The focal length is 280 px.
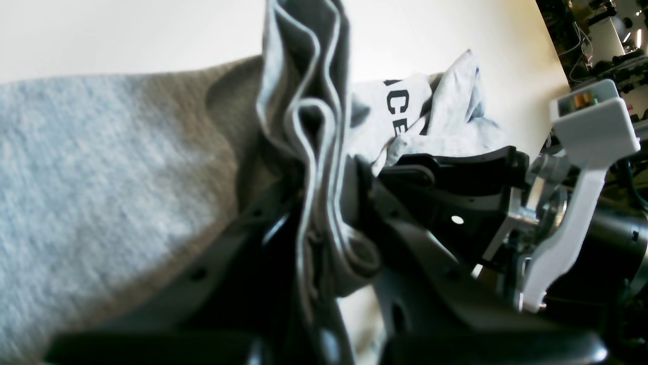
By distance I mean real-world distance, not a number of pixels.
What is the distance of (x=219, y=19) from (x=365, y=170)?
14.4cm

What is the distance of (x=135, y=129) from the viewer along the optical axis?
0.419 feet

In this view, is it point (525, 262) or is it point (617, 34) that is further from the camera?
point (617, 34)

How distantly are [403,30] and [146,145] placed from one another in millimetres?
273

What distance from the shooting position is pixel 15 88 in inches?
4.18

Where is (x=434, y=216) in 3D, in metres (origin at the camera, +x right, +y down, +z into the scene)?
(0.069, 0.020, 0.180)

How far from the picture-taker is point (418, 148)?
22.3 centimetres

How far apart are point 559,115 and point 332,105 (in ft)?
0.383

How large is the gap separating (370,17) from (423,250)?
0.259 meters

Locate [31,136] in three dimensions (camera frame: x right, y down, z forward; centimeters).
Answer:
(-11.7, -1.9, 10.6)

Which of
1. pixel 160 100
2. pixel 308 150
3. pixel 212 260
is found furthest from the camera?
pixel 160 100

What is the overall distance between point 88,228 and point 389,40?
0.900 ft

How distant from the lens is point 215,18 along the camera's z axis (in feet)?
0.554

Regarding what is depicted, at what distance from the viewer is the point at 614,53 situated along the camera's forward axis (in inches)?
29.94

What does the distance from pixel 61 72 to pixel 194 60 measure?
5.9 centimetres

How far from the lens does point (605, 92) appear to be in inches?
5.07

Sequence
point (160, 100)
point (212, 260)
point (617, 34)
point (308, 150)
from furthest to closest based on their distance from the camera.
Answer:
1. point (617, 34)
2. point (160, 100)
3. point (308, 150)
4. point (212, 260)

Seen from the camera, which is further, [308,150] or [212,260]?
[308,150]

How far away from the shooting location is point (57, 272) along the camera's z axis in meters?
0.102

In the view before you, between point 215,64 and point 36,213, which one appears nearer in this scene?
point 36,213

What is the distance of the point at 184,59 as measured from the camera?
5.97 inches

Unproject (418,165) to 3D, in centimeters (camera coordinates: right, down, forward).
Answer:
(6.4, -1.4, 19.8)

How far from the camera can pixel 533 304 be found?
0.132 m
